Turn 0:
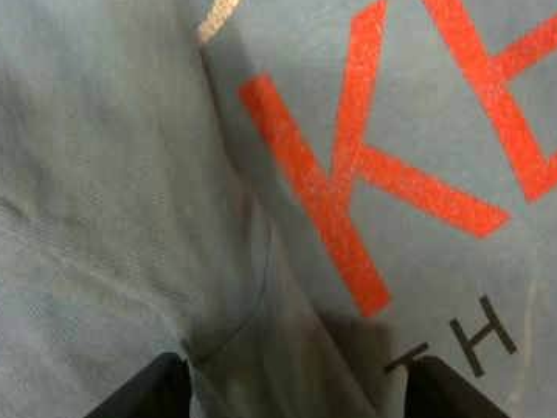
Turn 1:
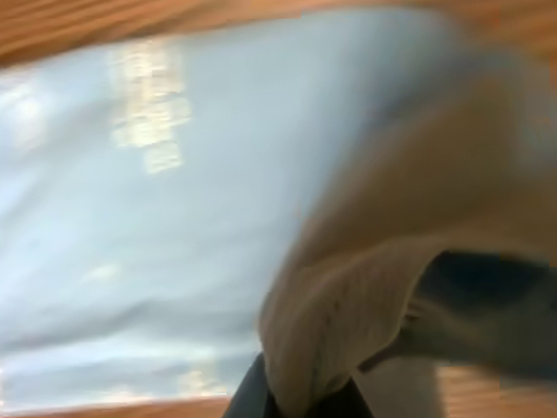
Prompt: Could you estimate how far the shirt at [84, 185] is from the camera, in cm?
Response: ~24.1 centimetres

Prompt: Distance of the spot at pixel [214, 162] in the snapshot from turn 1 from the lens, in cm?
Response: ~22.6 centimetres

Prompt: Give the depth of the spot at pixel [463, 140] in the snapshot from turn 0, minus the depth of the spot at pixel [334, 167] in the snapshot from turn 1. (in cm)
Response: -10.6 centimetres

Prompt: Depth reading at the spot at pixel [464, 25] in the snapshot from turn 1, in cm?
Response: ~19.1 centimetres

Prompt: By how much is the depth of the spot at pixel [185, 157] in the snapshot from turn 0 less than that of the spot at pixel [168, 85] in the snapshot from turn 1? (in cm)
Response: 11.6 centimetres

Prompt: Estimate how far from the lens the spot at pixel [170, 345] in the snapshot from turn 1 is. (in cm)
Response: ~26.2 centimetres

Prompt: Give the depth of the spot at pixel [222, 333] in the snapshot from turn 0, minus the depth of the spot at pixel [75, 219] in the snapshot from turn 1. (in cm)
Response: -14.3 centimetres

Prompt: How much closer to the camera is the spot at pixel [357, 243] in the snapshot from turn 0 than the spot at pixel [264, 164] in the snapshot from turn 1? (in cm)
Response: 11.2 centimetres

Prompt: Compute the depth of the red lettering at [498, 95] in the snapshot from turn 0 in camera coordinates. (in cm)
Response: ~11.1 centimetres

